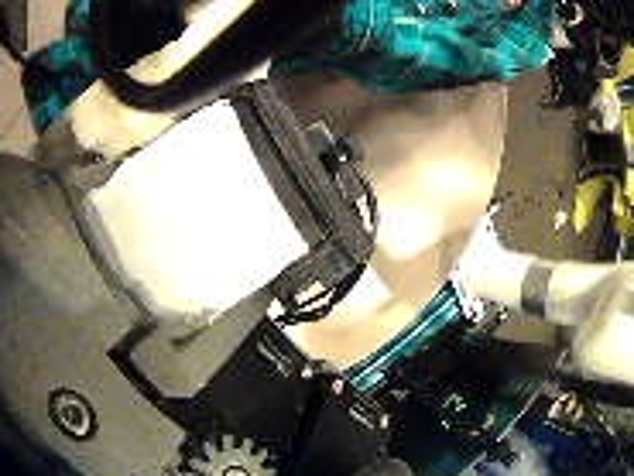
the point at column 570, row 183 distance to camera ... 1.63 m
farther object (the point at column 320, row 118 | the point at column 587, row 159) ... The point at column 587, row 159
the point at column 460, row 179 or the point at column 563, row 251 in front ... The point at column 460, row 179
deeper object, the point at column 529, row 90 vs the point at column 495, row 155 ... The point at column 529, row 90
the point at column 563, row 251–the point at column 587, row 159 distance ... 1.14 m
